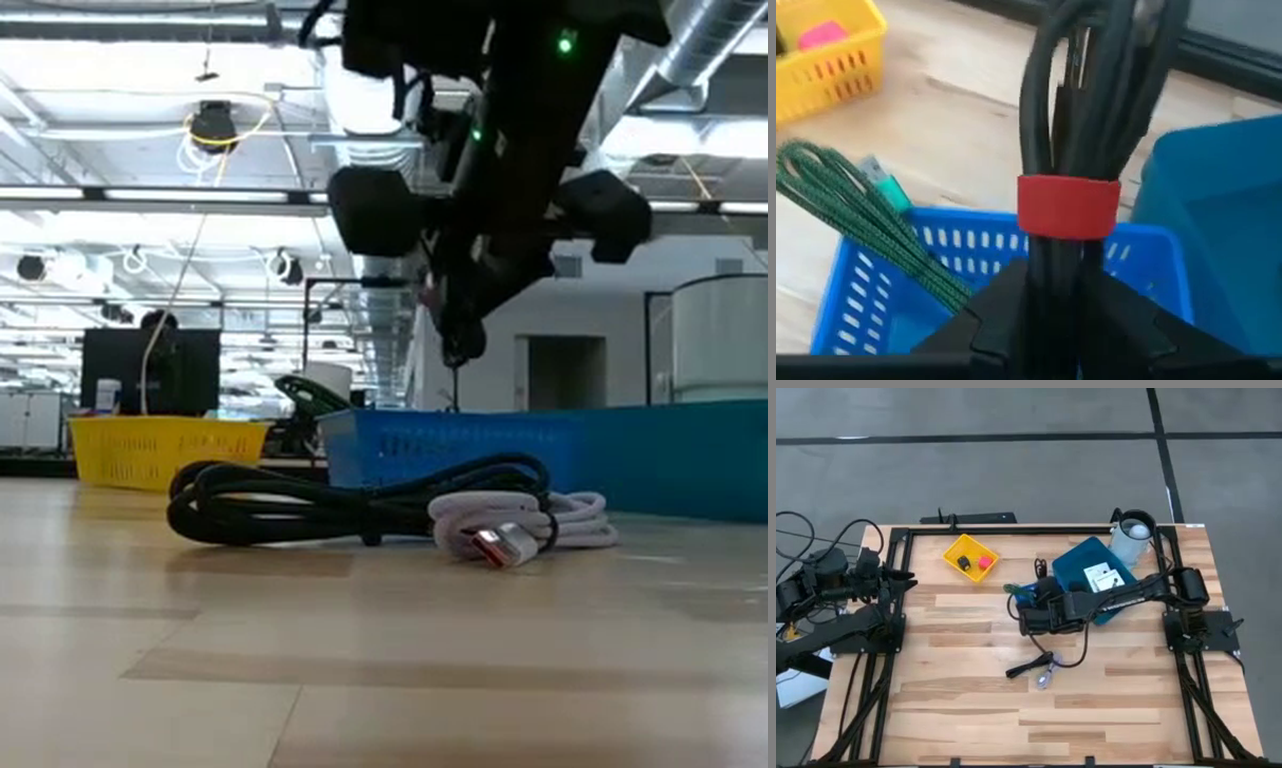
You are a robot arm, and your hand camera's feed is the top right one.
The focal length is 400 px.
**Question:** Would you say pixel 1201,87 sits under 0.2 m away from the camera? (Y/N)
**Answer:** N

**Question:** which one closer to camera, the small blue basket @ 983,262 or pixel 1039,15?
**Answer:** The small blue basket @ 983,262

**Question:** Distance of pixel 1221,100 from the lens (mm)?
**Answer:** 333 mm

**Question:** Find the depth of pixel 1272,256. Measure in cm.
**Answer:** 25.7 cm

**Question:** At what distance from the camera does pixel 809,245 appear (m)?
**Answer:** 0.228 m

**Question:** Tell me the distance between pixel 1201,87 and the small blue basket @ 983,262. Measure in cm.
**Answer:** 24.2 cm

